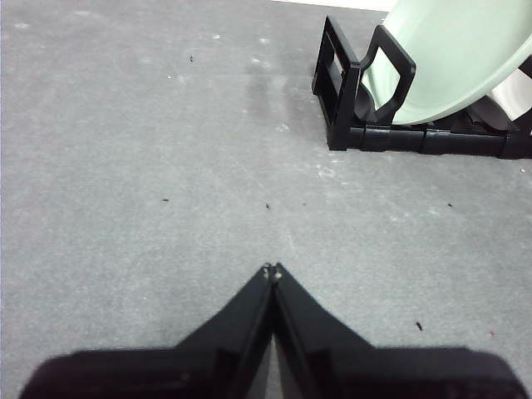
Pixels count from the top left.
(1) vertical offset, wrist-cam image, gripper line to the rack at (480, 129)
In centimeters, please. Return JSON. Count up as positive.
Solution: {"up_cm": 0.6}
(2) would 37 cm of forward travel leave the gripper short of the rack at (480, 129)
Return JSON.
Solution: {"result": false}
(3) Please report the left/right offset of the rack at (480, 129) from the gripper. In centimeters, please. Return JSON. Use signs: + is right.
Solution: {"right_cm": 20.7}
